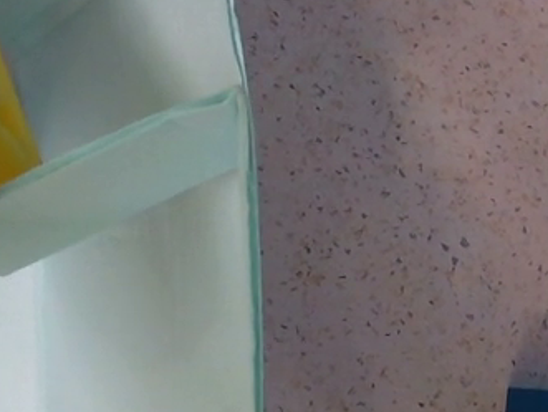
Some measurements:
Q1. The spot at <403, 33> closer than 10 cm to the lens? True or false?
A1. false

Q2. The spot at <313, 30> closer than 40 cm to the lens? True or false?
A2. true

Q3. The spot at <389, 57> closer than 60 cm to the lens? True or false?
A3. true

Q4. The spot at <378, 80> closer than 40 cm to the lens? True or false?
A4. true

Q5. The spot at <439, 212> closer than 10 cm to the lens? True or false?
A5. false

Q6. The spot at <429, 253> closer than 10 cm to the lens? True or false?
A6. false

